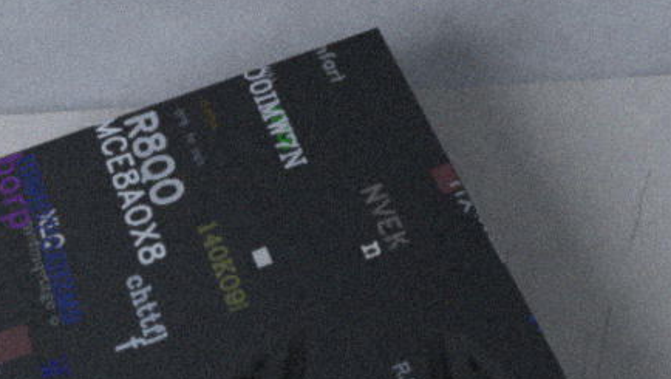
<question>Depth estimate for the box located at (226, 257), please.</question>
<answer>0.247 m</answer>
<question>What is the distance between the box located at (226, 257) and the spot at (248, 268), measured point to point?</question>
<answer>0.007 m</answer>
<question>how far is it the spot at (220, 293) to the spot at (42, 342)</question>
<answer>0.045 m</answer>
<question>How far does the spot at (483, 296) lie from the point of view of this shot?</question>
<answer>0.238 m</answer>
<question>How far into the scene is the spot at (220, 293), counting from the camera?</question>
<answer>0.242 m</answer>
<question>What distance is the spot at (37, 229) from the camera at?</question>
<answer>0.253 m</answer>
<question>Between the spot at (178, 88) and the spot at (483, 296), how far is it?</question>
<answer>0.127 m</answer>
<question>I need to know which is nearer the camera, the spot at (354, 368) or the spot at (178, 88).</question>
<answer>the spot at (354, 368)</answer>
